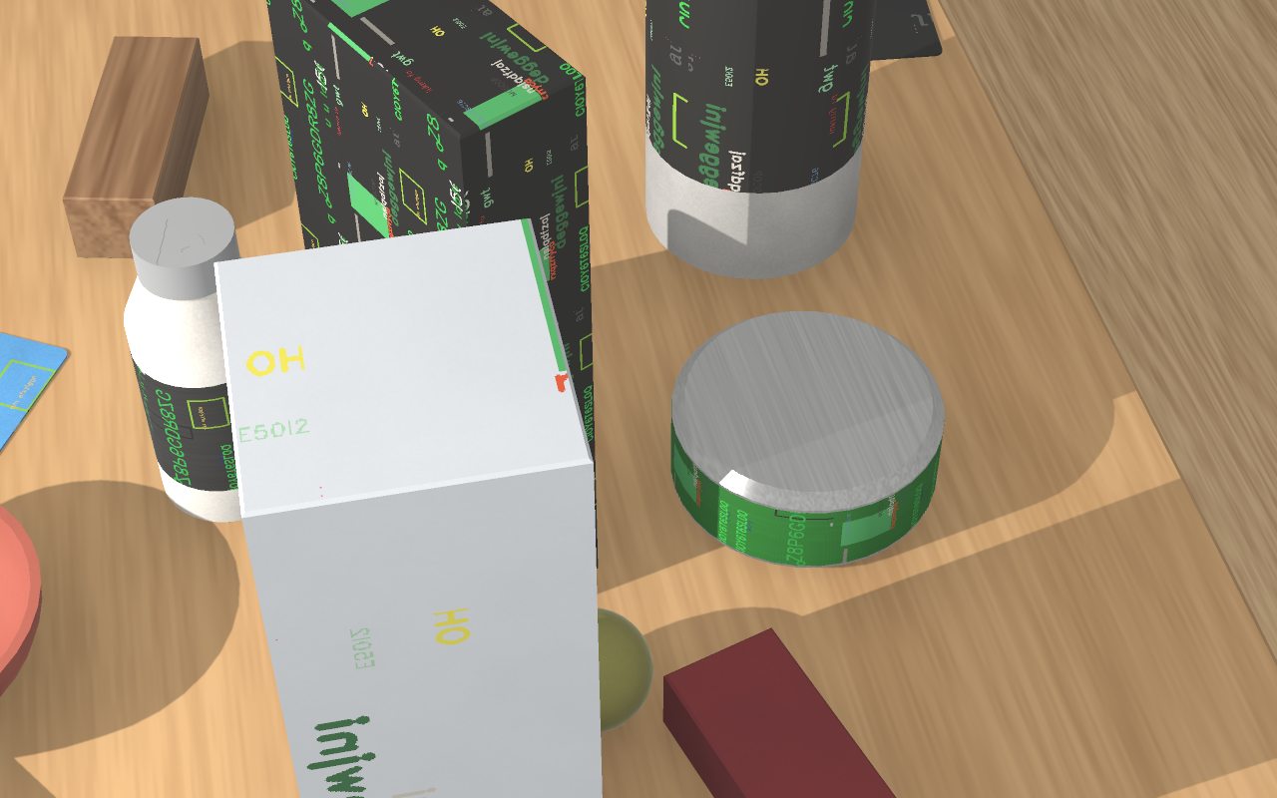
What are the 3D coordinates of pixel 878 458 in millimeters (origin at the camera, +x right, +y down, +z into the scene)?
(72, 18, 661)

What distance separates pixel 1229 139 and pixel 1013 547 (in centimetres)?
117.6

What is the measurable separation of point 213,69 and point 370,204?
28.9 centimetres

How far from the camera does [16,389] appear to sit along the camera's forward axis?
72.9 centimetres

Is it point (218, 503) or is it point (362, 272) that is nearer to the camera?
point (362, 272)

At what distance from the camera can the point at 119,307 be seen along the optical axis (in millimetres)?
757

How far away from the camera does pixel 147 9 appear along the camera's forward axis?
2.862 ft

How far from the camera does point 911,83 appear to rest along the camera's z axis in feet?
2.754

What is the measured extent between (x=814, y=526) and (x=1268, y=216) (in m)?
1.153

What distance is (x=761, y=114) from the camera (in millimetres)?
711

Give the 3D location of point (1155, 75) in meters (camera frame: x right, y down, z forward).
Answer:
(0.432, -0.270, 1.828)

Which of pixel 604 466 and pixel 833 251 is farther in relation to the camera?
pixel 833 251

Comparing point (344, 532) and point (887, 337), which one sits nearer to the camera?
point (344, 532)

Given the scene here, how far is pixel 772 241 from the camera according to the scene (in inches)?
29.65

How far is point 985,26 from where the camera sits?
1.874 meters

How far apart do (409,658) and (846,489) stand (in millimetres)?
220

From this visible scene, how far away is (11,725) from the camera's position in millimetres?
638
